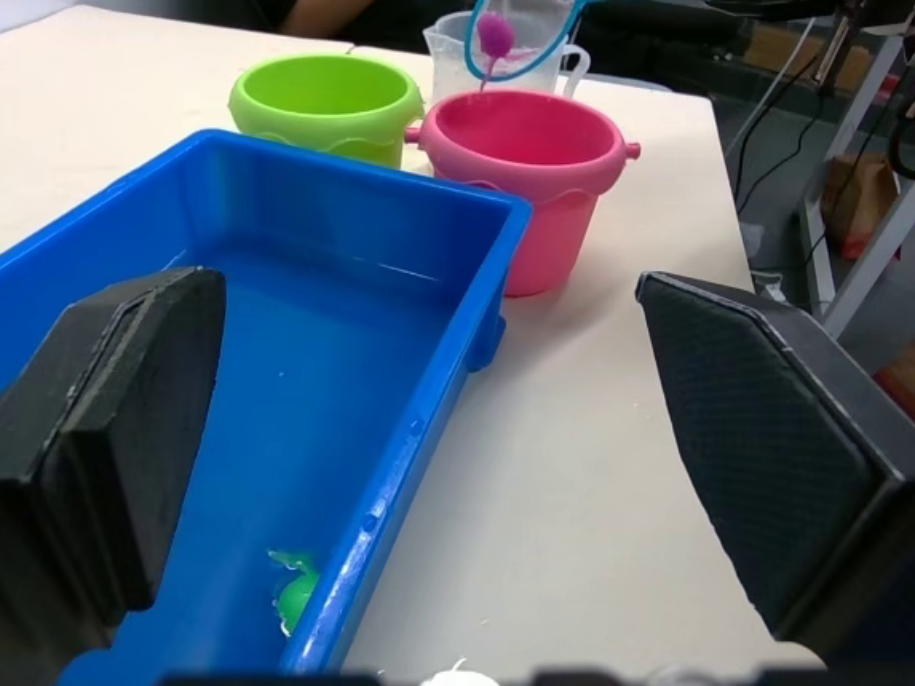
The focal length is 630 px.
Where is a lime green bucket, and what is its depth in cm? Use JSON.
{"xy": [352, 96], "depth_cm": 42.2}
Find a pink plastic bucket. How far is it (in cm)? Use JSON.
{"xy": [540, 147], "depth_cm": 38.5}
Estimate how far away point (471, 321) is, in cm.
23.8
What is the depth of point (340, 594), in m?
0.145
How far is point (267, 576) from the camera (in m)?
0.212
